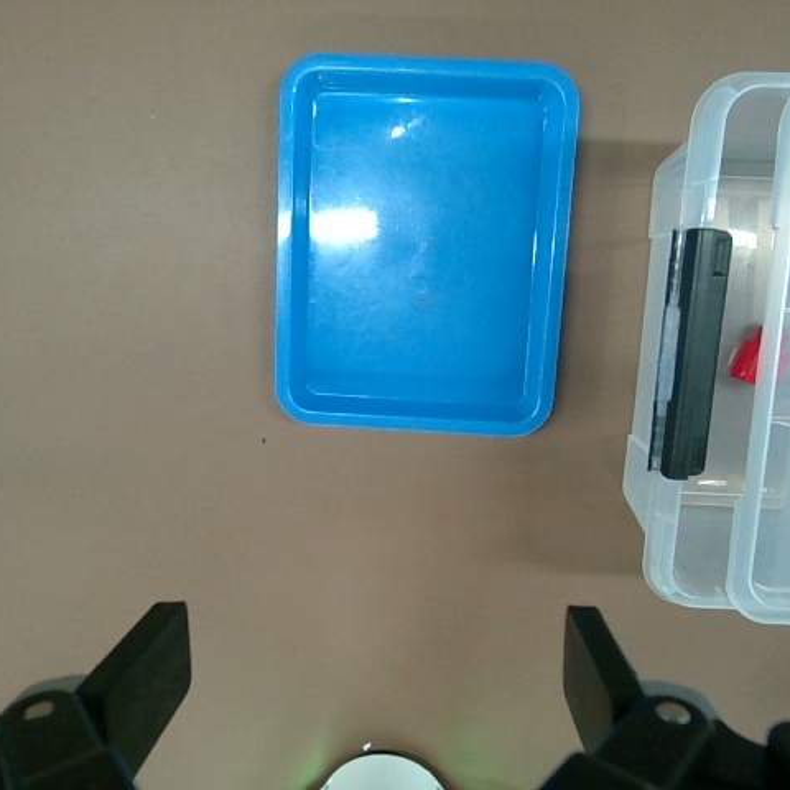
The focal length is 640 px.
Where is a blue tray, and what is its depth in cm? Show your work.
Location: (428, 168)
Endpoints: (411, 428), (432, 60)
Size in pixels = √((432 - 411)² + (428 - 60)²) = 369 px
Real size ≈ 33.1 cm
Distance from the camera = focal length · real size / size in pixels = 640 · 33.1 / 369 = 57.4 cm
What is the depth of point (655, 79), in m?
0.575
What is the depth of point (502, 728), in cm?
70.2
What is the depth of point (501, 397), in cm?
62.9
